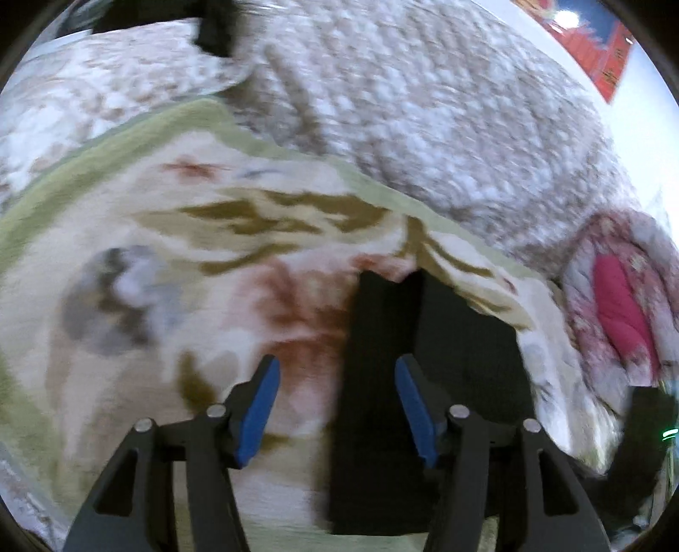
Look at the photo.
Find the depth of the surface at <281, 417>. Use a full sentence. In this image, the depth of the surface at <281, 417> is roughly 14.4 centimeters.
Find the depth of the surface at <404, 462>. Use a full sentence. In this image, the depth of the surface at <404, 462> is roughly 12.1 centimeters.
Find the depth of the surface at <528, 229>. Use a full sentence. In this image, the depth of the surface at <528, 229> is roughly 45.4 centimeters.
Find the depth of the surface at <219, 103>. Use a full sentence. In this image, the depth of the surface at <219, 103> is roughly 27.8 centimeters.
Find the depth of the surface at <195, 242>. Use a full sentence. In this image, the depth of the surface at <195, 242> is roughly 17.8 centimeters.
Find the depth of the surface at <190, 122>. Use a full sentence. In this image, the depth of the surface at <190, 122> is roughly 23.0 centimeters.
